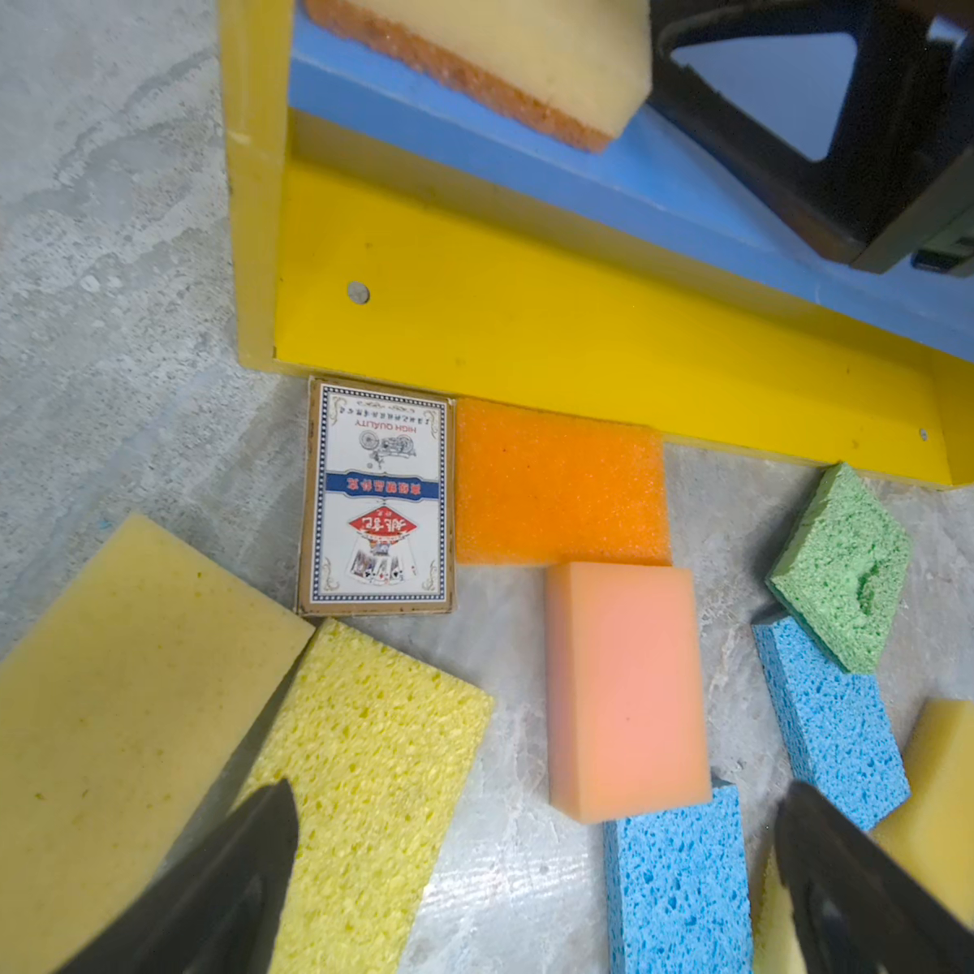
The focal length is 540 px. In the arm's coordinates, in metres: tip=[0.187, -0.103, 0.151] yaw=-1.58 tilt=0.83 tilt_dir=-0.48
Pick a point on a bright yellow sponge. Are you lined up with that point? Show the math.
Bright yellow sponge: pixel (376, 741)
Spot straight below the gripper: (380, 727)
Gap right in the image ≈ -0.002 m
Gap up in the image ≈ -0.005 m
Image right, in the arm's axes = (cos(yaw), sin(yaw)) = (cos(-1.58), sin(-1.58)) = (-0.009, -1.000)
Image up, in the arm's axes = (-sin(yaw), cos(yaw)) = (1.000, -0.009)
Move = gap right · image right + gap up · image up = -0.002 · (-0.009, -1.000) + (-0.005) · (1.000, -0.009) = (-0.005, 0.002) m
New position = tip + move = (0.187, -0.103) + (-0.005, 0.002) = (0.182, -0.101) m
Length of the move = √((-0.005)² + 0.002²) = 0.005 m
Lined up (within 0.02 m)? 0.005 < 0.02, so yes
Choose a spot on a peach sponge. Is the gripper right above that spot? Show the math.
Peach sponge: pixel (626, 683)
Spot straight below the gripper: (380, 727)
Gap right in the image ≈ 0.104 m
Gap up in the image ≈ 0.012 m
Image right, in the arm's axes = (cos(yaw), sin(yaw)) = (cos(-1.58), sin(-1.58)) = (-0.009, -1.000)
Image up, in the arm's axes = (-sin(yaw), cos(yaw)) = (1.000, -0.009)
Move = gap right · image right + gap up · image up = 0.104 · (-0.009, -1.000) + 0.012 · (1.000, -0.009) = (0.011, -0.104) m
New position = tip + move = (0.187, -0.103) + (0.011, -0.104) = (0.198, -0.207) m
Length of the move = √(0.011² + (-0.104)²) = 0.105 m
Lined up (within 0.02 m)? 0.105 ≥ 0.02, so no
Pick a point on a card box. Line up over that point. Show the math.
Card box: pixel (378, 497)
Spot straight below the gripper: (380, 727)
Gap right in the image ≈ -0.007 m
Gap up in the image ≈ 0.081 m
Image right, in the arm's axes = (cos(yaw), sin(yaw)) = (cos(-1.58), sin(-1.58)) = (-0.009, -1.000)
Image up, in the arm's axes = (-sin(yaw), cos(yaw)) = (1.000, -0.009)
Move = gap right · image right + gap up · image up = -0.007 · (-0.009, -1.000) + 0.081 · (1.000, -0.009) = (0.081, 0.006) m
New position = tip + move = (0.187, -0.103) + (0.081, 0.006) = (0.268, -0.097) m
Length of the move = √(0.081² + 0.006²) = 0.081 m
Already lined up (within 0.02 m)? 0.081 ≥ 0.02, so no
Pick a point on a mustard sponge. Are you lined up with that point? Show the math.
Mustard sponge: pixel (47, 725)
Spot straight below the gripper: (380, 727)
Gap right in the image ≈ -0.098 m
Gap up in the image ≈ 0.007 m
Image right, in the arm's axes = (cos(yaw), sin(yaw)) = (cos(-1.58), sin(-1.58)) = (-0.009, -1.000)
Image up, in the arm's axes = (-sin(yaw), cos(yaw)) = (1.000, -0.009)
Move = gap right · image right + gap up · image up = -0.098 · (-0.009, -1.000) + 0.007 · (1.000, -0.009) = (0.008, 0.098) m
New position = tip + move = (0.187, -0.103) + (0.008, 0.098) = (0.195, -0.005) m
Length of the move = √(0.008² + 0.098²) = 0.098 m
Lined up (within 0.02 m)? 0.098 ≥ 0.02, so no
